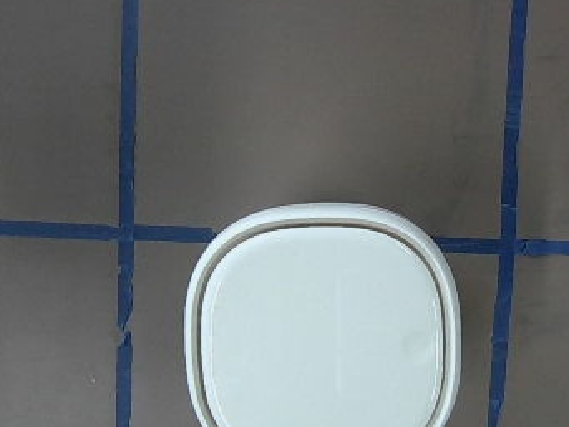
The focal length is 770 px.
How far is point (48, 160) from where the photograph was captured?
0.50m

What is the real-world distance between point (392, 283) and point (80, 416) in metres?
0.25

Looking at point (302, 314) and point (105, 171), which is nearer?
point (302, 314)

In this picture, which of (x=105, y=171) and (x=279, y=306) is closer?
(x=279, y=306)

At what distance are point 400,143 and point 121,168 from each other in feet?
0.57

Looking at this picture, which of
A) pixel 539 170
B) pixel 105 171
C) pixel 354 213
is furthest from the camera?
pixel 105 171

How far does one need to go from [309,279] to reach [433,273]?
2.42 inches

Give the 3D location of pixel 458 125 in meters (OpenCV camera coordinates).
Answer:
(0.109, -0.055, 0.474)

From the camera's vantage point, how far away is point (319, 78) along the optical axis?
482 millimetres

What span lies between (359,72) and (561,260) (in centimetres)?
17.5

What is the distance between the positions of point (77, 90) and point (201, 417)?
0.727 ft

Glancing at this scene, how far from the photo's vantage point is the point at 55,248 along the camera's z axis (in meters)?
0.51

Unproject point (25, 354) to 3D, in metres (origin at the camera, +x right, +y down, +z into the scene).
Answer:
(-0.165, 0.091, 0.515)

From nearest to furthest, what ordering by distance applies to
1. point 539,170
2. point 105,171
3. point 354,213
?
point 354,213
point 539,170
point 105,171

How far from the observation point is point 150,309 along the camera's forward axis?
1.652ft

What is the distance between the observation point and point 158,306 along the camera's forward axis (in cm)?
50.3

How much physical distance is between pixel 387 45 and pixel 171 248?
0.19 meters

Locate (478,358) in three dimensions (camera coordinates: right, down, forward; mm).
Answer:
(125, 93, 481)

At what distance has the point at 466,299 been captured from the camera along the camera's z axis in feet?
1.58

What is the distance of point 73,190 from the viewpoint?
50.3cm

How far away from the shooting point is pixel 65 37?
0.50 meters

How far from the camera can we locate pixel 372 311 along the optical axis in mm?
380

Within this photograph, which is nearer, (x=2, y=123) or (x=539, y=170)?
(x=539, y=170)
